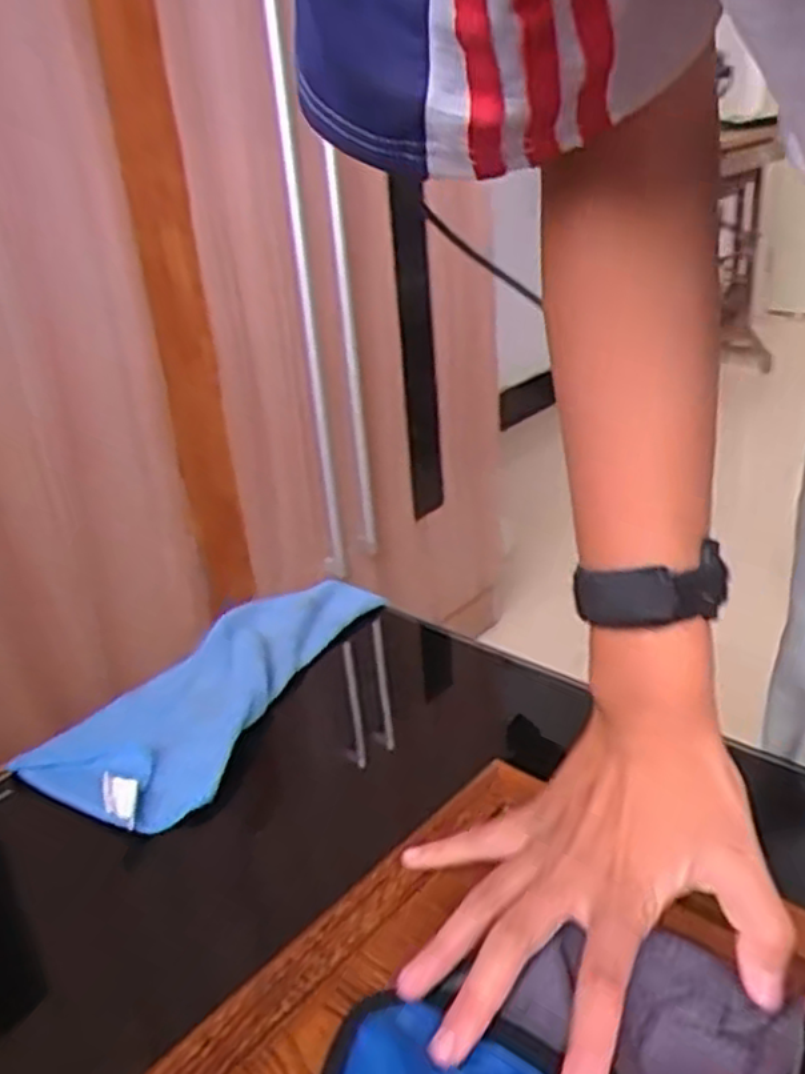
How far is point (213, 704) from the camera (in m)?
0.581
